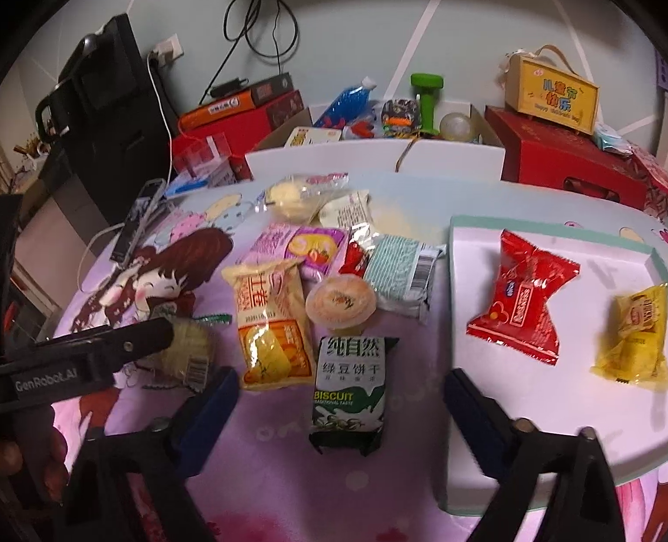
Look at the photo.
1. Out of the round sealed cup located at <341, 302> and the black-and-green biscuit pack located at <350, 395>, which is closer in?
The black-and-green biscuit pack, I think.
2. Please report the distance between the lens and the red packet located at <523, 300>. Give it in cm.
I'd estimate 14.2cm.
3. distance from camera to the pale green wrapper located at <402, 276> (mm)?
The depth is 194mm.
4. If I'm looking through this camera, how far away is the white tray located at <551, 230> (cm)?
19.6cm from the camera.
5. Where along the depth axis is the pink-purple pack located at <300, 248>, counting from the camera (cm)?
22.3cm, roughly.
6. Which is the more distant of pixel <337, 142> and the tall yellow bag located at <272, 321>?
I think pixel <337, 142>.
